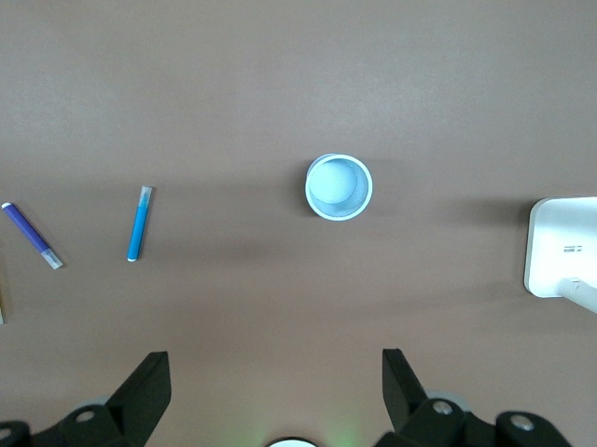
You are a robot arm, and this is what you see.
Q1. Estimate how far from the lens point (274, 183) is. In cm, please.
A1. 58.0

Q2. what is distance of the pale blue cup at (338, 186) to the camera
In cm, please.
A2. 57.1

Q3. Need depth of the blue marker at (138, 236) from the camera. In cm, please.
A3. 59.2

